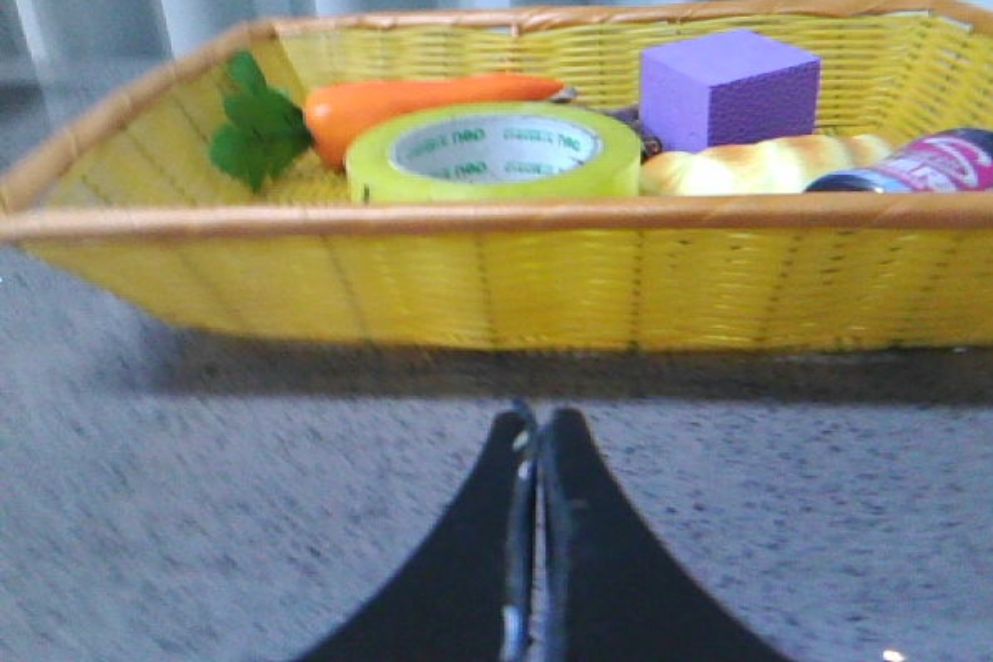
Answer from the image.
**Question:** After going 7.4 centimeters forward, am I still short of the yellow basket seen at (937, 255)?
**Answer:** Yes

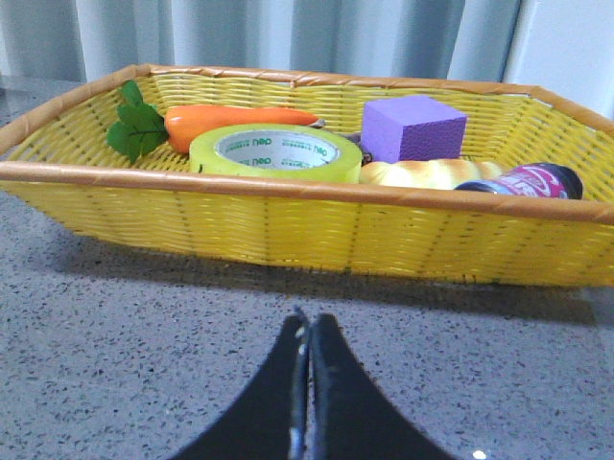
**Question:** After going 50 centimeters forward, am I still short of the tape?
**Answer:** No

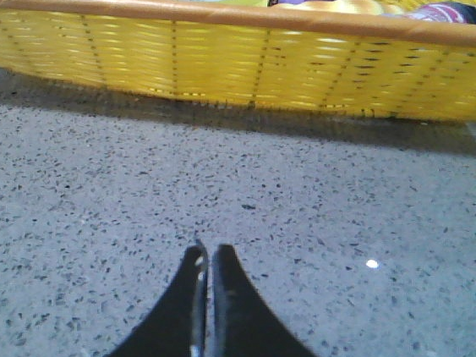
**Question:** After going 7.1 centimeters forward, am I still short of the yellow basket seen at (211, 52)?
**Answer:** Yes

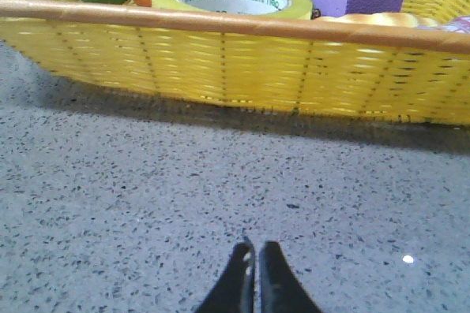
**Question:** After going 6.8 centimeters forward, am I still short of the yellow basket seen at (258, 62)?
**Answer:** Yes

